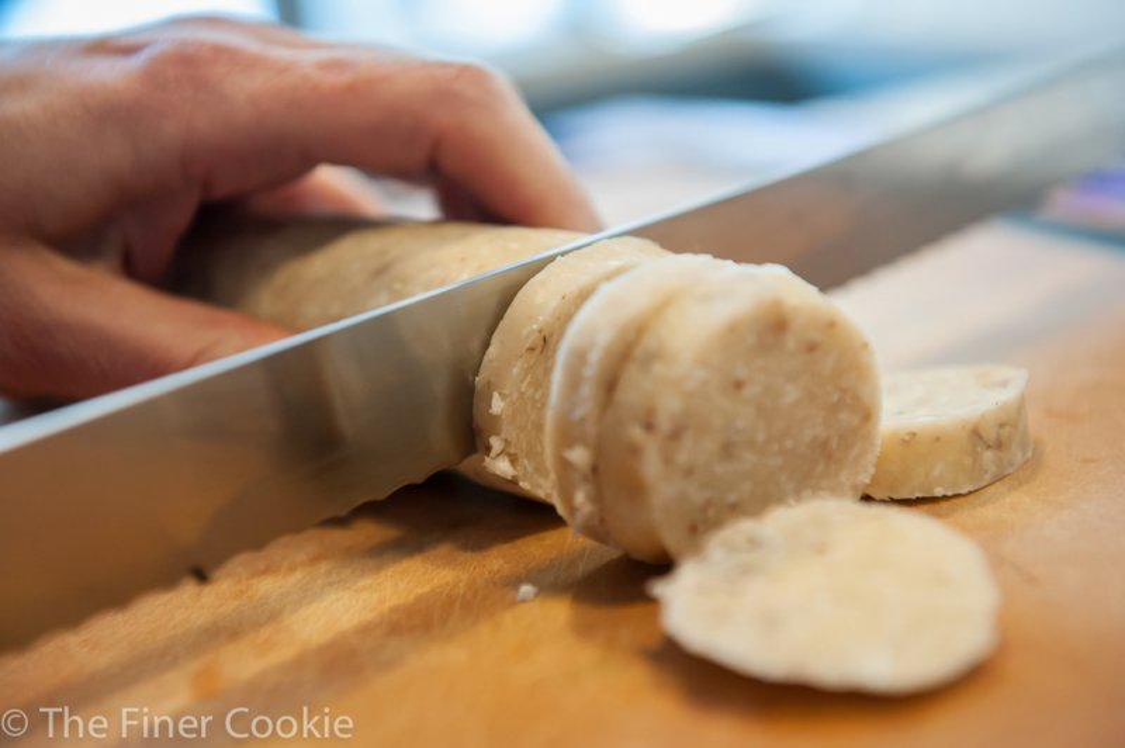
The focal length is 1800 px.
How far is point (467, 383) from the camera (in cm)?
27.0
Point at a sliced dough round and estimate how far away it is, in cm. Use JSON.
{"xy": [837, 598], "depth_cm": 22.8}
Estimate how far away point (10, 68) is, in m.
0.31
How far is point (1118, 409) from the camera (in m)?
0.30
